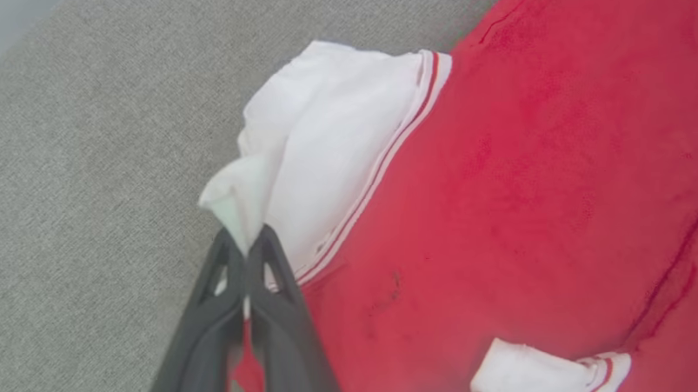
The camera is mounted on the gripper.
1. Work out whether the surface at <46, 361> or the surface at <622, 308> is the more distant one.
the surface at <622, 308>
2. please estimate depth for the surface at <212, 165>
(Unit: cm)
24.3 cm
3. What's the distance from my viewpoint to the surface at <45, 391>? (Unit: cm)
20.3 cm
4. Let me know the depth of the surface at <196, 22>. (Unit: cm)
26.8 cm
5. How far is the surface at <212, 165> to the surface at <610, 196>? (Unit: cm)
22.9 cm
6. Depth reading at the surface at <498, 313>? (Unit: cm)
24.4 cm
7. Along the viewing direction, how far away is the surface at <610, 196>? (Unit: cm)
26.9 cm
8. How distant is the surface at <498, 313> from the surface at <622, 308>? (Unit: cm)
7.0 cm
